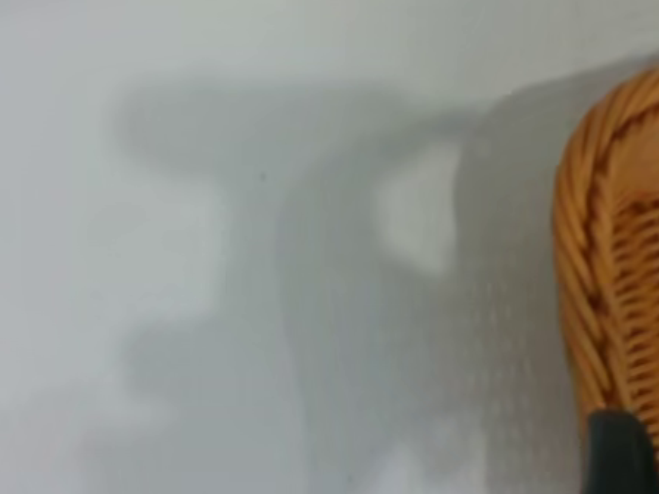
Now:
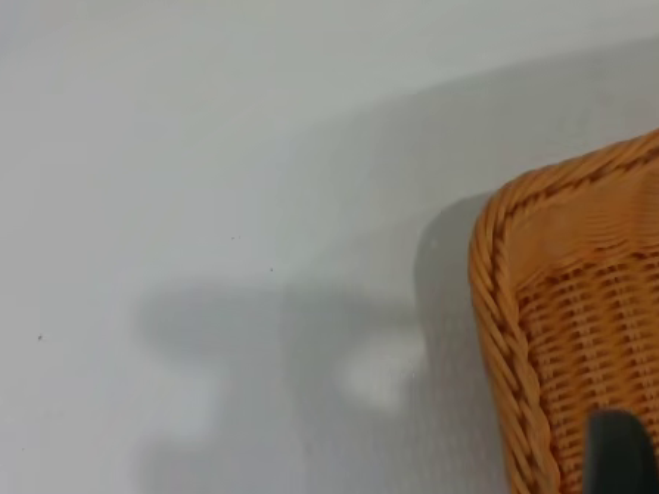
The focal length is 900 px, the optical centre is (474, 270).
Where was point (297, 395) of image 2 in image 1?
[291, 344]
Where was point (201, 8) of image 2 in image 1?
out of view
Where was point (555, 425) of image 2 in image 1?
[631, 396]
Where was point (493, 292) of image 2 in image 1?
[586, 251]
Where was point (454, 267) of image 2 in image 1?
[506, 181]
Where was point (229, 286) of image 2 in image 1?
[201, 194]
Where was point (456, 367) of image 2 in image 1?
[501, 313]
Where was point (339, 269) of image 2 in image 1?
[352, 176]
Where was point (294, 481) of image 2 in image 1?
[285, 453]
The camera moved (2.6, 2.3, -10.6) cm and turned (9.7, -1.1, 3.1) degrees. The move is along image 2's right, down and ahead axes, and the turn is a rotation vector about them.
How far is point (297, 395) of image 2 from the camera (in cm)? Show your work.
In image 1: (291, 344)
Lens distortion: small
Corrected for the turn = (291, 344) rotated by (-9.7, 1.1, -3.1) degrees = (312, 510)
Disparity in y = 510 - 395 = 115 px
Pixels from centre = 510 - 270 = 240 px
Depth = (focal length × move down - pixels from centre × move ahead) / disparity = (900 × 2.3 - 240 × (-10.6)) / 115 = (2070 - (-2544)) / 115 = 4614 / 115 = 40.1 cm
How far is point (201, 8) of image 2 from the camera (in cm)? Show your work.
In image 1: out of view, so can't triangulate
Depth by eye ≈ 40.9 cm
